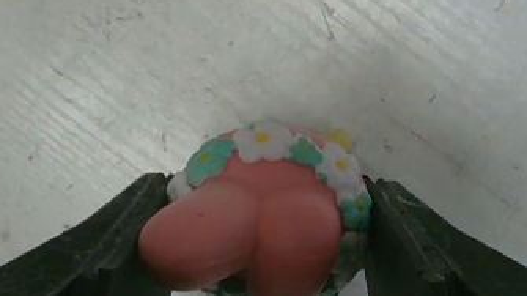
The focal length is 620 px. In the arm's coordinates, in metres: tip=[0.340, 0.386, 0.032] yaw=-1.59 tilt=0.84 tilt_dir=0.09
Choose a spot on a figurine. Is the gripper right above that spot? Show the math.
Figurine: at (261, 229)
Going straight down, the gripper lands at: (261, 167)
Error right in the image ≈ 0.005 m
Error up in the image ≈ -0.006 m
Image right, in the arm's axes = (cos(yaw), sin(yaw)) = (cos(-1.59), sin(-1.59)) = (-0.019, -1.000)
Image up, in the arm's axes = (-sin(yaw), cos(yaw)) = (1.000, -0.019)
Move = error right × image right + error up × image up = 0.005 × (-0.019, -1.000) + (-0.006) × (1.000, -0.019) = (-0.006, -0.005) m
Target = tip + move = (0.340, 0.386) + (-0.006, -0.005) = (0.334, 0.381) m
Length of the move = √((-0.006)² + (-0.005)²) = 0.008 m
Lined up (within 0.02 m)? 0.008 < 0.02, so yes
